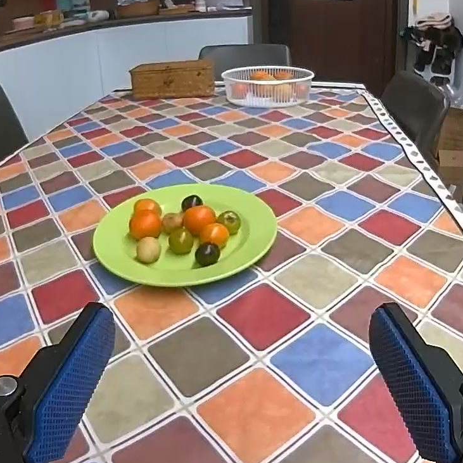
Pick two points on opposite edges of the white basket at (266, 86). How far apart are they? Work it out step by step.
Real size ≈ 23.1 cm
Edge pixels: (224, 86), (310, 86)
Size in the image = 310 − 224 = 86 px
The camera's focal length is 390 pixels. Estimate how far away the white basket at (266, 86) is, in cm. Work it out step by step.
Distance from the camera = focal length × real size / size in the image = 390 × 23.1 / 86 = 104.8 cm
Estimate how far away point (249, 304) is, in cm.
36.7
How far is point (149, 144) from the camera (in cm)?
77.8
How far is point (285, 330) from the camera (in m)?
0.334
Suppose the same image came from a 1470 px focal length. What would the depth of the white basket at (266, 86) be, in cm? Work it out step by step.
Distance from the camera = focal length × real size / size in the image = 1470 × 23.1 / 86 = 394.8 cm
